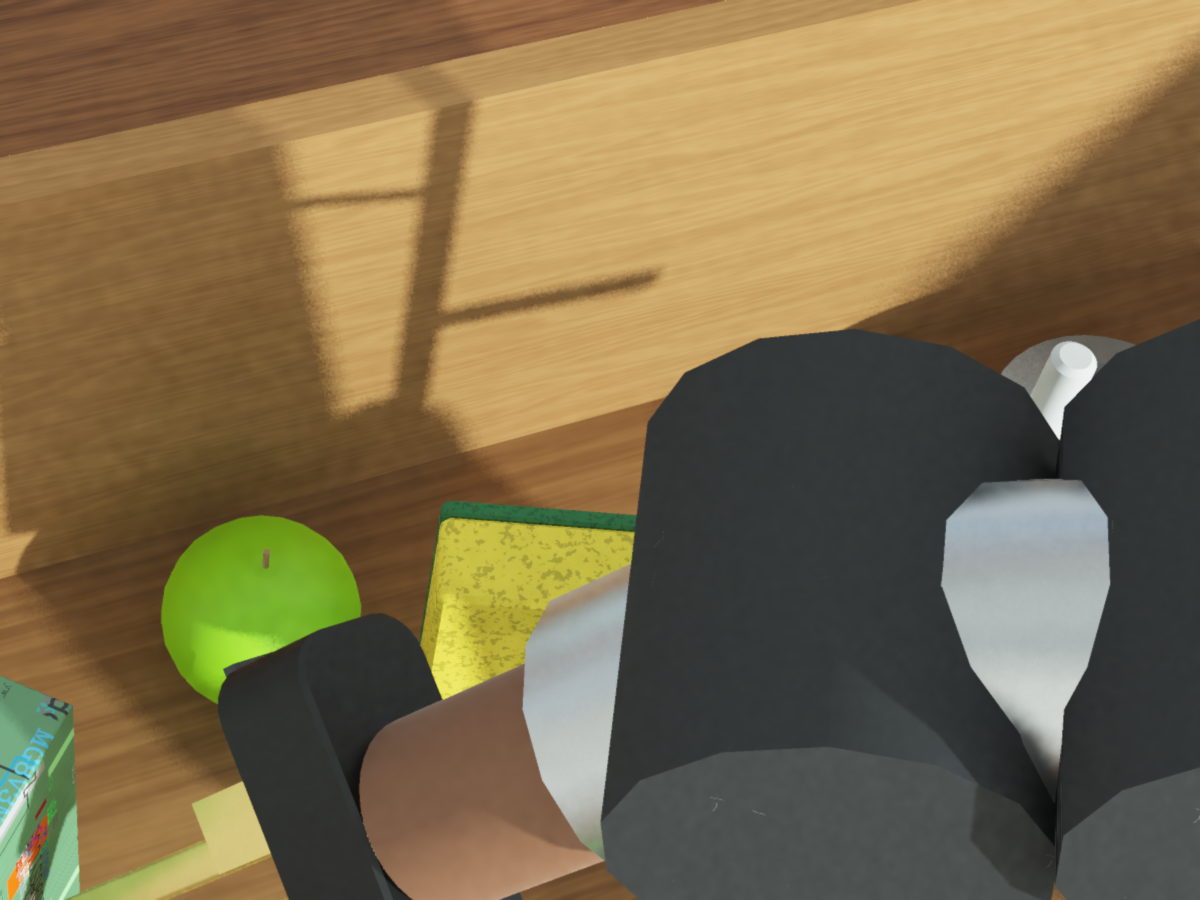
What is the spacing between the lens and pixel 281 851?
0.726m

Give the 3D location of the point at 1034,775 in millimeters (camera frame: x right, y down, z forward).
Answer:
(99, 74, 590)

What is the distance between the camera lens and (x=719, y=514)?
2.021ft

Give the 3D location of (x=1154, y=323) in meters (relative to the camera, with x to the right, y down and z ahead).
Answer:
(0.258, -0.059, 1.204)

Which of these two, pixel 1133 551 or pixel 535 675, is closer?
pixel 1133 551

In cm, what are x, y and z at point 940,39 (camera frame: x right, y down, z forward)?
(13.2, -15.9, 99.9)

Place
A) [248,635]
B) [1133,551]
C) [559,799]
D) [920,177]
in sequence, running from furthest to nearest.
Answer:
1. [920,177]
2. [248,635]
3. [559,799]
4. [1133,551]

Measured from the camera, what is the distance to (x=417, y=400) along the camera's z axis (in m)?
1.056

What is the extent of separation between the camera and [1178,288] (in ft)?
3.997

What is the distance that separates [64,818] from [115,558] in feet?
0.772

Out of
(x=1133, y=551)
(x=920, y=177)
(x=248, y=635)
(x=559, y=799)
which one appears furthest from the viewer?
(x=920, y=177)

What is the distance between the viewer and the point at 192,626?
972 millimetres

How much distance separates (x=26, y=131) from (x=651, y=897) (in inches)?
61.16

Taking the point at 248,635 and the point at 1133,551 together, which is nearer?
the point at 1133,551

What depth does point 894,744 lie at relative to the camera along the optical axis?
22.38 inches

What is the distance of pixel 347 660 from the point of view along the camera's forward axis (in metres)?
0.728

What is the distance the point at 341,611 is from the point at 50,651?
125 millimetres

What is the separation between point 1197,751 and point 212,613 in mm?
509

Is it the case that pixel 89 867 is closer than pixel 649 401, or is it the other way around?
pixel 89 867

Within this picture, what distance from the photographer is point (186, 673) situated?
0.987 m

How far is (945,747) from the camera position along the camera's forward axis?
57.1cm

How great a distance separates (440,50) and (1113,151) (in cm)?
114.0

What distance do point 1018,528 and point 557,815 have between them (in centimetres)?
15.0
